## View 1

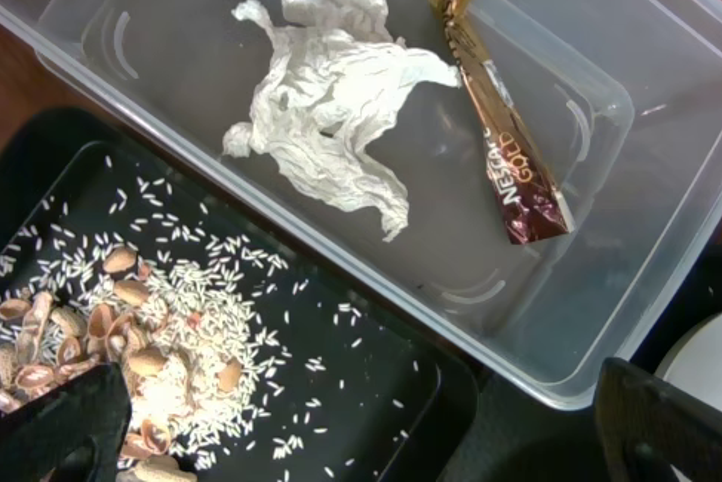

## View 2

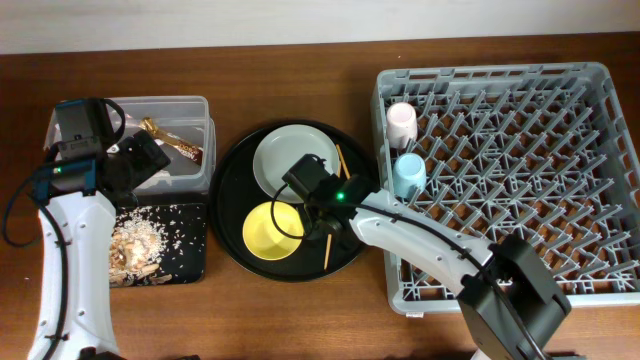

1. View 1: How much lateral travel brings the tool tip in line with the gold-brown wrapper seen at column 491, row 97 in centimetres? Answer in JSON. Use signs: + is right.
{"right_cm": 7.1}
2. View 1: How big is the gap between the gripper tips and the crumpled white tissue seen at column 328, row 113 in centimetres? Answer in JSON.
{"value_cm": 17.9}
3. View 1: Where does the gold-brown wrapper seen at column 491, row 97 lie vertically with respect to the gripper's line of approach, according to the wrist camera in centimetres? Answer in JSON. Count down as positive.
{"down_cm": -1.3}
